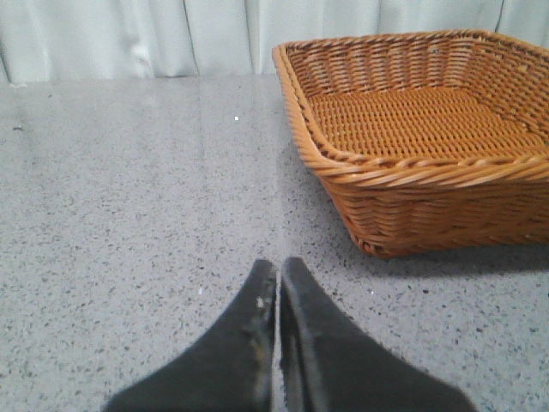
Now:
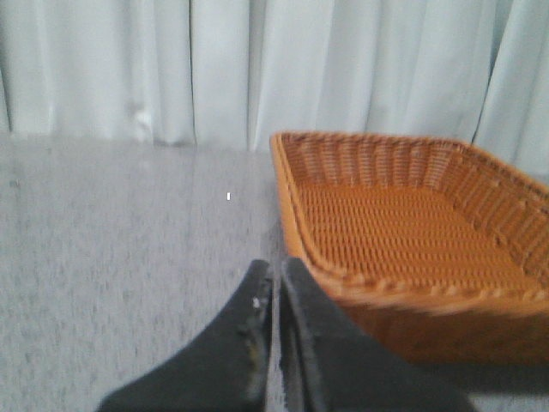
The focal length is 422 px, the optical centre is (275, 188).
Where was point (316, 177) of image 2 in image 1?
[326, 87]
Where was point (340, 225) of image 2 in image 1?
[355, 130]
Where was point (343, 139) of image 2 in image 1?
[353, 42]
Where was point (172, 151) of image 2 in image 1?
[175, 82]
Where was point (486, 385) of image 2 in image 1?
[523, 264]
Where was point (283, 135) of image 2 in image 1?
[287, 45]
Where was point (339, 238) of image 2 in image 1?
[355, 141]
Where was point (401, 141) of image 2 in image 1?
[416, 36]
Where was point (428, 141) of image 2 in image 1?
[446, 33]
